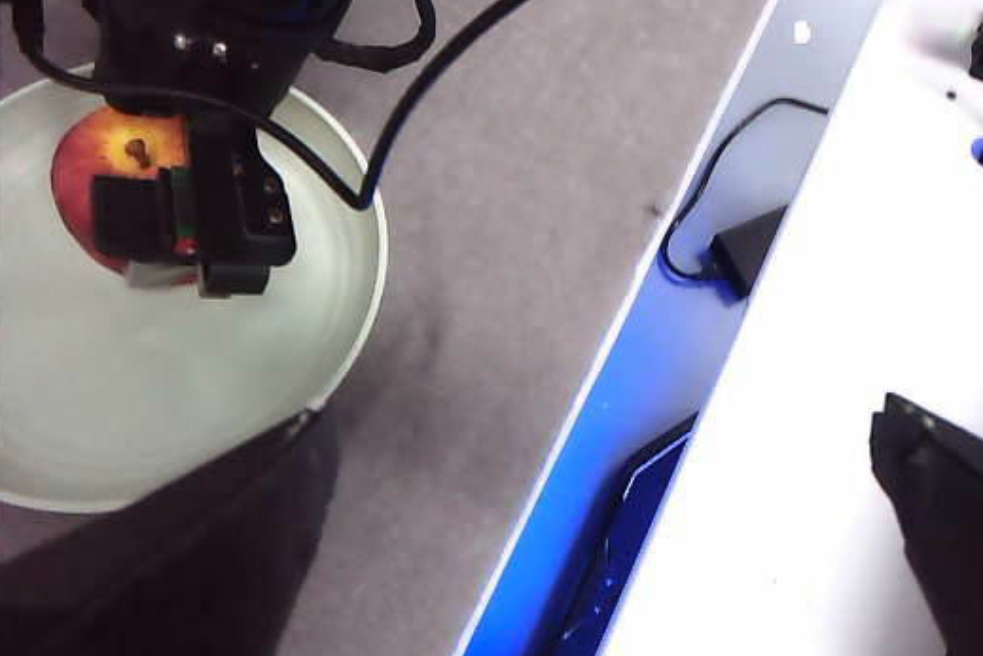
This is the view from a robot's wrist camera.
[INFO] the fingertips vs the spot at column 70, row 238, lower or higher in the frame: Lower
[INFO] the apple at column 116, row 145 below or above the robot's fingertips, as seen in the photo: Above
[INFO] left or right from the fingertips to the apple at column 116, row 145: Left
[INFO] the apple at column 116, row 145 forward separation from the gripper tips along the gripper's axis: 18.0 centimetres
